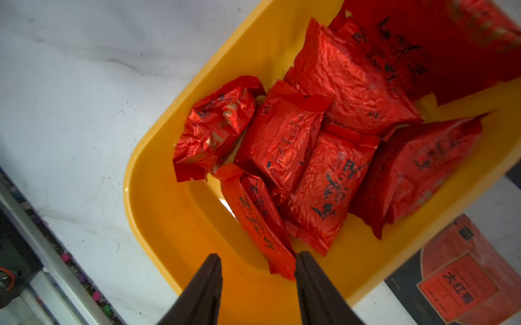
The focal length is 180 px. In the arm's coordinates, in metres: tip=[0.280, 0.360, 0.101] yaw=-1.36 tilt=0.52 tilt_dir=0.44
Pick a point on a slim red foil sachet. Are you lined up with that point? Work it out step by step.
Slim red foil sachet: pixel (260, 222)
Going straight down, the gripper lands at: (265, 234)
Error right in the image ≈ -0.004 m
Error up in the image ≈ 0.008 m
Image right, in the arm's axes = (cos(yaw), sin(yaw)) = (cos(-1.36), sin(-1.36)) = (0.209, -0.978)
Image up, in the arm's axes = (-sin(yaw), cos(yaw)) = (0.978, 0.209)
Move = error right * image right + error up * image up = -0.004 * (0.209, -0.978) + 0.008 * (0.978, 0.209) = (0.007, 0.006) m
New position = tip + move = (0.280, 0.360) + (0.007, 0.006) = (0.287, 0.366) m
Length of the move = sqrt(0.007^2 + 0.006^2) = 0.009 m
Lined up (within 0.02 m)? 0.009 < 0.02, so yes
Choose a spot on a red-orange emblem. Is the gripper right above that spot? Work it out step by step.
Red-orange emblem: pixel (461, 280)
Going straight down, the gripper lands at: (265, 234)
Error right in the image ≈ 0.164 m
Error up in the image ≈ -0.042 m
Image right, in the arm's axes = (cos(yaw), sin(yaw)) = (cos(-1.36), sin(-1.36)) = (0.209, -0.978)
Image up, in the arm's axes = (-sin(yaw), cos(yaw)) = (0.978, 0.209)
Move = error right * image right + error up * image up = 0.164 * (0.209, -0.978) + (-0.042) * (0.978, 0.209) = (-0.007, -0.169) m
New position = tip + move = (0.280, 0.360) + (-0.007, -0.169) = (0.273, 0.191) m
Length of the move = sqrt((-0.007)^2 + (-0.169)^2) = 0.169 m
Lined up (within 0.02 m)? 0.169 >= 0.02, so no
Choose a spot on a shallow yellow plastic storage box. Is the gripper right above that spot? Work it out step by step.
Shallow yellow plastic storage box: pixel (147, 169)
Going straight down, the gripper lands at: (265, 234)
Error right in the image ≈ -0.087 m
Error up in the image ≈ 0.043 m
Image right, in the arm's axes = (cos(yaw), sin(yaw)) = (cos(-1.36), sin(-1.36)) = (0.209, -0.978)
Image up, in the arm's axes = (-sin(yaw), cos(yaw)) = (0.978, 0.209)
Move = error right * image right + error up * image up = -0.087 * (0.209, -0.978) + 0.043 * (0.978, 0.209) = (0.024, 0.094) m
New position = tip + move = (0.280, 0.360) + (0.024, 0.094) = (0.304, 0.454) m
Length of the move = sqrt(0.024^2 + 0.094^2) = 0.097 m
Lined up (within 0.02 m)? 0.097 >= 0.02, so no
